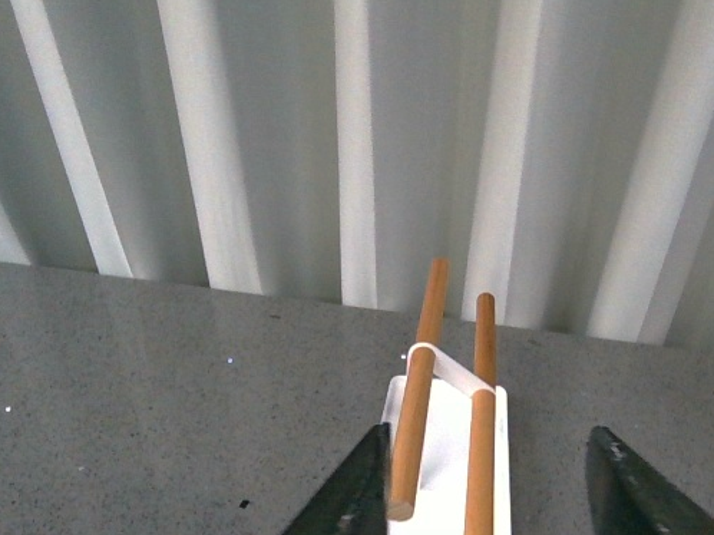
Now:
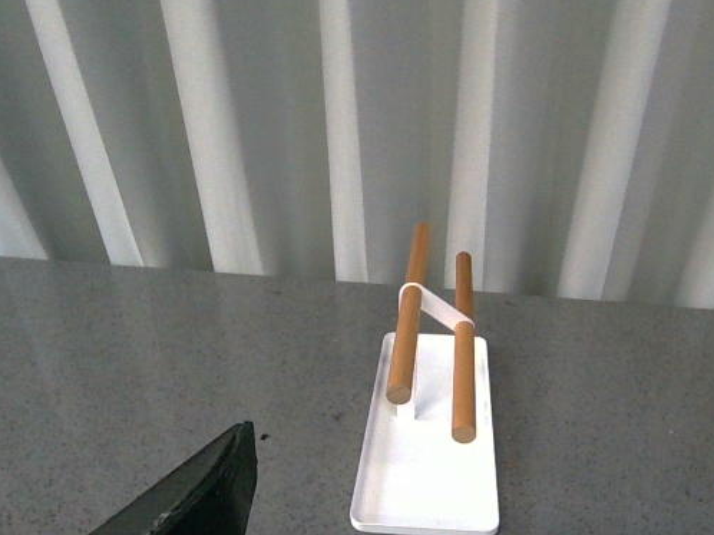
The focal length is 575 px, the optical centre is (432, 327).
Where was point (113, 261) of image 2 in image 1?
[101, 270]
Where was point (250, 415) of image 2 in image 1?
[231, 473]
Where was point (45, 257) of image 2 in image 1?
[27, 262]
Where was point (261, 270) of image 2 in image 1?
[260, 288]
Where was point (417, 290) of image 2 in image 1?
[430, 353]
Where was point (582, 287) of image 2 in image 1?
[617, 327]
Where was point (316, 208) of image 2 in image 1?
[323, 225]
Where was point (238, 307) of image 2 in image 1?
[231, 333]
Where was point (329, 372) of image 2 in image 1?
[325, 421]
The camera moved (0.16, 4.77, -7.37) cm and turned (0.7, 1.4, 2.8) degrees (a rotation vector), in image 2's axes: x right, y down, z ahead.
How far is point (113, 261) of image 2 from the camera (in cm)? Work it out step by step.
Match in image 1: (101, 270)
Lens distortion: small
Without the rotation = (101, 270) rotated by (-0.7, -1.4, -2.8) degrees = (80, 293)
Parallax in x = 80 - 113 = -33 px
Pixels from centre = 80 - 432 = -352 px
Depth = (focal length · move right - pixels from centre · move ahead) / parallax = (575 · 0.16 - (-352) · (-7.37)) / (-33) = (92 - 2594.24) / (-33) = -2502.24 / (-33) = 75.8 cm
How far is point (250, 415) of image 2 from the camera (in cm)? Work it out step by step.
Match in image 1: (231, 473)
Lens distortion: small
Without the rotation = (231, 473) rotated by (-0.7, -1.4, -2.8) degrees = (222, 492)
Parallax in y = 492 - 415 = 77 px
Pixels from centre = 492 - 327 = 165 px
Depth = (focal length · move down - pixels from centre · move ahead) / parallax = (575 · 4.77 - 165 · (-7.37)) / 77 = (2742.75 - (-1216.05)) / 77 = 3958.8 / 77 = 51.4 cm
